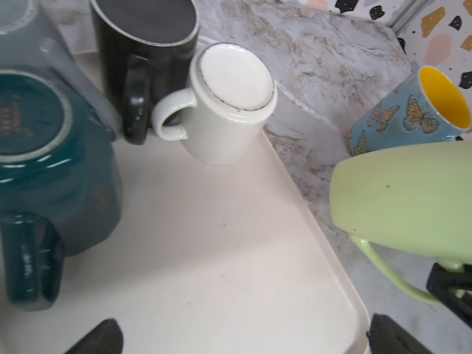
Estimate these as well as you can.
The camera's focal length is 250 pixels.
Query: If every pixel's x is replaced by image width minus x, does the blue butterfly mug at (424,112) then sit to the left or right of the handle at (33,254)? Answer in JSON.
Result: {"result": "left"}
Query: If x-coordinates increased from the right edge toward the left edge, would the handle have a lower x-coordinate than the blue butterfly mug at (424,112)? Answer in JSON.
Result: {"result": "no"}
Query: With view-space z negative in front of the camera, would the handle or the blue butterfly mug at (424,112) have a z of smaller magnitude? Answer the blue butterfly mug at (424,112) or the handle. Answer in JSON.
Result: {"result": "the handle"}
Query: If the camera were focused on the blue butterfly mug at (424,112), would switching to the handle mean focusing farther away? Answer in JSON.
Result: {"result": "no"}
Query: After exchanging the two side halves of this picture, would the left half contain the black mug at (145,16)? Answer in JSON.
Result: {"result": "no"}
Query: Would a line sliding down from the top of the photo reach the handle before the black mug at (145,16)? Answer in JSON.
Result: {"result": "no"}
